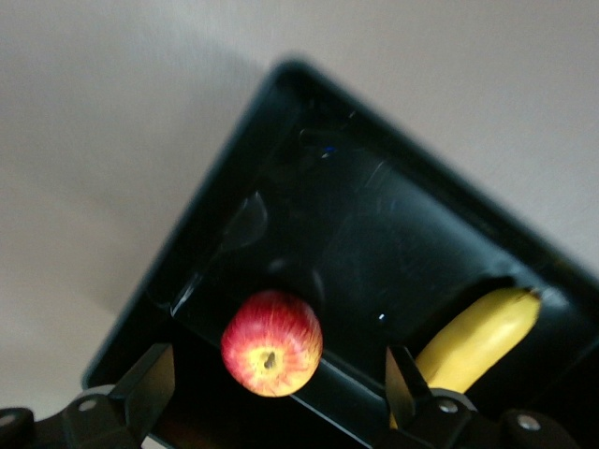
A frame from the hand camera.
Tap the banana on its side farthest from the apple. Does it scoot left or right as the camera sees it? left
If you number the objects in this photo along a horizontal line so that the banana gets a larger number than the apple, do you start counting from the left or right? left
